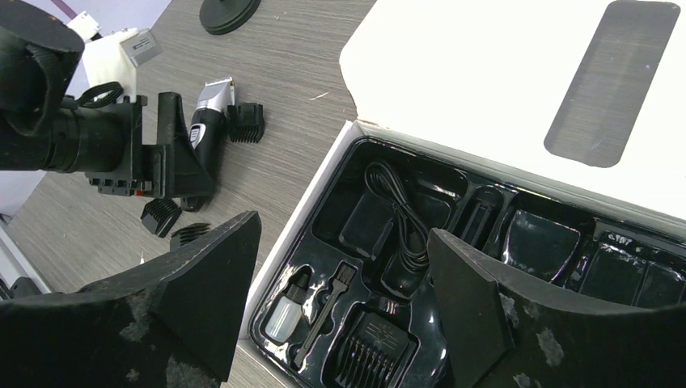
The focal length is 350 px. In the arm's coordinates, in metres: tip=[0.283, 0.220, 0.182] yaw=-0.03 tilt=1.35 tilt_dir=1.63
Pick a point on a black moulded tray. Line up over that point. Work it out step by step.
Black moulded tray: at (584, 250)
Spot straight below the gripper: (404, 288)
Error right in the picture: about 0.118 m
Error up in the picture: about 0.016 m
Picture right, in the arm's axes = (cos(yaw), sin(yaw)) = (cos(-0.03), sin(-0.03)) = (1.000, -0.030)
Picture up, in the arm's axes = (-sin(yaw), cos(yaw)) = (0.030, 1.000)
Move = error right * picture right + error up * picture up = 0.118 * (1.000, -0.030) + 0.016 * (0.030, 1.000) = (0.118, 0.012) m
New position = tip + move = (0.283, 0.220) + (0.118, 0.012) = (0.401, 0.232) m
Distance to move = sqrt(0.118^2 + 0.012^2) = 0.119 m
Lined up before moving (within 0.02 m)? 0.119 >= 0.02, so no
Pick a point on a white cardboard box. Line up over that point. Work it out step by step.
White cardboard box: at (458, 68)
Spot straight below the gripper: (404, 288)
Error right in the picture: about 0.063 m
Error up in the picture: about 0.176 m
Picture right, in the arm's axes = (cos(yaw), sin(yaw)) = (cos(-0.03), sin(-0.03)) = (1.000, -0.030)
Picture up, in the arm's axes = (-sin(yaw), cos(yaw)) = (0.030, 1.000)
Move = error right * picture right + error up * picture up = 0.063 * (1.000, -0.030) + 0.176 * (0.030, 1.000) = (0.068, 0.174) m
New position = tip + move = (0.283, 0.220) + (0.068, 0.174) = (0.351, 0.394) m
Distance to move = sqrt(0.068^2 + 0.174^2) = 0.187 m
Lined up before moving (within 0.02 m)? 0.187 >= 0.02, so no
